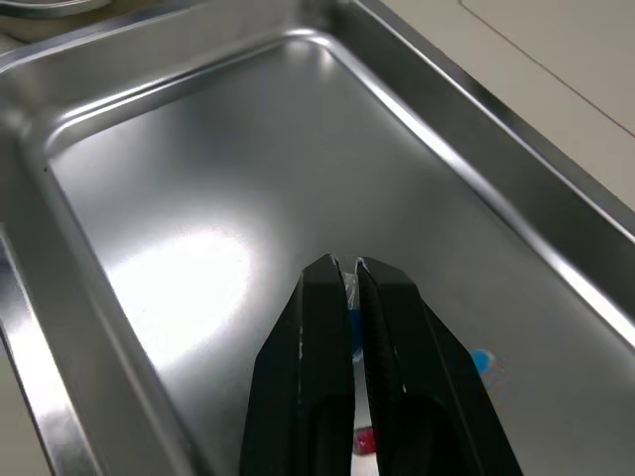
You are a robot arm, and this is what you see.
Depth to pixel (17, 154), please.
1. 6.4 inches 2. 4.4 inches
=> 1
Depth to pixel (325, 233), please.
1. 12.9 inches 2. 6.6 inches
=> 2
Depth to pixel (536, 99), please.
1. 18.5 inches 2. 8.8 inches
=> 2
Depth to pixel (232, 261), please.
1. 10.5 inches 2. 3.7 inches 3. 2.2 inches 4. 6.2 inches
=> 4
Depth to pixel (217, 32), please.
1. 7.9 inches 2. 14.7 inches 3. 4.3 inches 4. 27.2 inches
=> 1
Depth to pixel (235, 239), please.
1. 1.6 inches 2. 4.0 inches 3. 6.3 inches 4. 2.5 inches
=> 3
